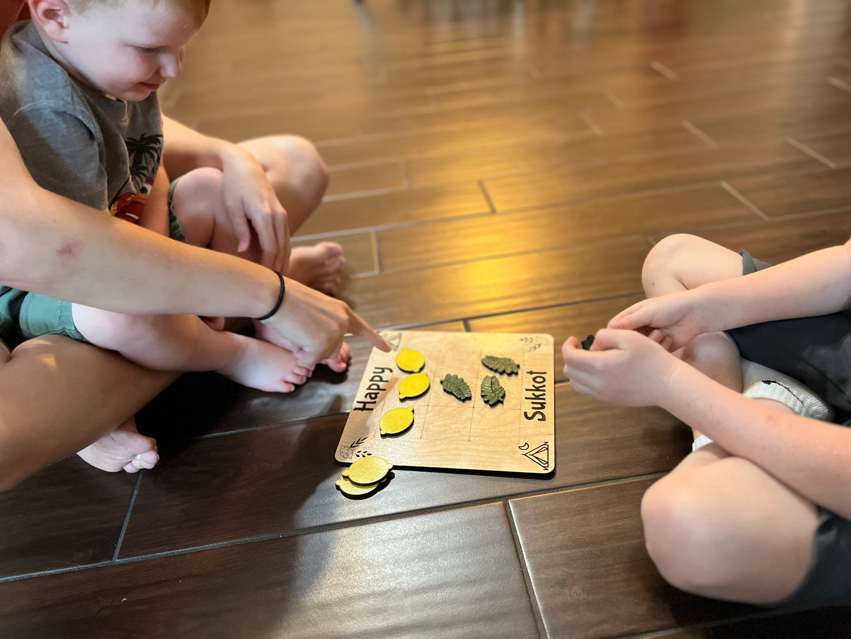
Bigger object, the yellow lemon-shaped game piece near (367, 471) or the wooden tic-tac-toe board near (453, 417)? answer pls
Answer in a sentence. The wooden tic-tac-toe board is the larger one.
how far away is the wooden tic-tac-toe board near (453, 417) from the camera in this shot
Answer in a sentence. Its depth is about 1.086 m.
